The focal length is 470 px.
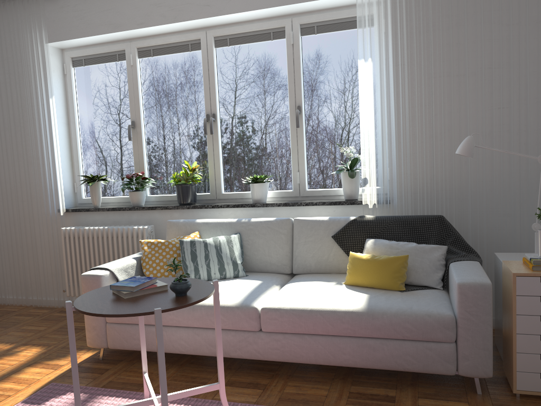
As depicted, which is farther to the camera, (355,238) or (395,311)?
(355,238)

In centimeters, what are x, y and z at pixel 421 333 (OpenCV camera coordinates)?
(78, 63, 241)

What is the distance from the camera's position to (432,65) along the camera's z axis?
3.25 meters

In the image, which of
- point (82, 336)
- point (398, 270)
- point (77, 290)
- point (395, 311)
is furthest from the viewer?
point (77, 290)

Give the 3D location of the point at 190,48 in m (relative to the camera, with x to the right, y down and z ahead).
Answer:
(-0.70, -1.42, 4.11)

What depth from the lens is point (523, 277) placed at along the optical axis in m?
2.28

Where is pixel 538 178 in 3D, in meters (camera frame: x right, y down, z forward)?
(1.79, -0.22, 3.14)

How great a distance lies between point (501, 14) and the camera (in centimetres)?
311

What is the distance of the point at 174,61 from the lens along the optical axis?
4182 mm

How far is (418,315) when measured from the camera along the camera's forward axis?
95.1 inches

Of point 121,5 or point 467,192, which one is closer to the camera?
point 467,192

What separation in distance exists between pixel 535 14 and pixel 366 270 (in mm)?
1997

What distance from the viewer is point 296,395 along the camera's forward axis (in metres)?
2.50

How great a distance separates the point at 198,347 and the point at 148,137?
7.39 ft

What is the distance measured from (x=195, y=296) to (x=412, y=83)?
2.22 m

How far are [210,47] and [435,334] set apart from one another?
295cm

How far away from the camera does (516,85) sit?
310 centimetres

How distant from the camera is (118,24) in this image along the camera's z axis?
13.2ft

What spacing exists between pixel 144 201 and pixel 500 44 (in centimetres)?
307

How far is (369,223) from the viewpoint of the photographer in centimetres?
322

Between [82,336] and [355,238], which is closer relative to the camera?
[355,238]

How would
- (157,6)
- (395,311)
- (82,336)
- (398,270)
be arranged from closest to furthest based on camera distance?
(395,311), (398,270), (82,336), (157,6)

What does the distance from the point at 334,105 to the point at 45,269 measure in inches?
121
